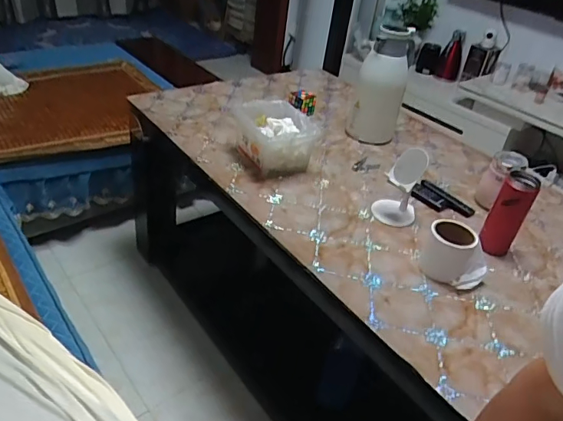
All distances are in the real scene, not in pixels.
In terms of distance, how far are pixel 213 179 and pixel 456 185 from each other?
650 millimetres

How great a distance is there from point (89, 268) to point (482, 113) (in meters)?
2.166

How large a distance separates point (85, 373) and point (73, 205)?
89.2 centimetres

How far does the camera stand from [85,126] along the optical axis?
1588 mm

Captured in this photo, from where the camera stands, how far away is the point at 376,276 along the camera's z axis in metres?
0.931

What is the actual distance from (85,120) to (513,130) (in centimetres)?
210.3

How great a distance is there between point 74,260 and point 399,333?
1284 mm

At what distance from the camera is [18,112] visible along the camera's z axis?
157.3 cm

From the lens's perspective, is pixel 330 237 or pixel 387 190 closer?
pixel 330 237

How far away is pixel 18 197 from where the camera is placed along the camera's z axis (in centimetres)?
151.1

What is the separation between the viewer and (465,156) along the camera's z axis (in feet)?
4.910

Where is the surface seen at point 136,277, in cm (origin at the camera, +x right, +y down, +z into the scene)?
(-51.8, 23.7, 168.4)

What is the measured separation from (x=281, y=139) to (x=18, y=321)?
2.213 feet

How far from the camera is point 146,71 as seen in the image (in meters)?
2.071

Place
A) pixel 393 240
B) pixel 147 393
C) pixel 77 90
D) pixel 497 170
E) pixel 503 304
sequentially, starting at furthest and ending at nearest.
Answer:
1. pixel 77 90
2. pixel 147 393
3. pixel 497 170
4. pixel 393 240
5. pixel 503 304

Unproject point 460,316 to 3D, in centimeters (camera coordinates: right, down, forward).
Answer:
(32.9, 19.4, 88.4)

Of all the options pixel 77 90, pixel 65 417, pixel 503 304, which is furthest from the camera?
pixel 77 90

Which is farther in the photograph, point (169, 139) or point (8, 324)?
point (169, 139)

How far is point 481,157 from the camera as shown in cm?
148.9

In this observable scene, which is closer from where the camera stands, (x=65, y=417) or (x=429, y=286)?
(x=65, y=417)

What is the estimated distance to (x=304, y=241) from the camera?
99.9cm

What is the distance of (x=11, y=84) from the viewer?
5.443 ft

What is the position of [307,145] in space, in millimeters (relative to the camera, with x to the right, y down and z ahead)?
(64, -158, 1150)
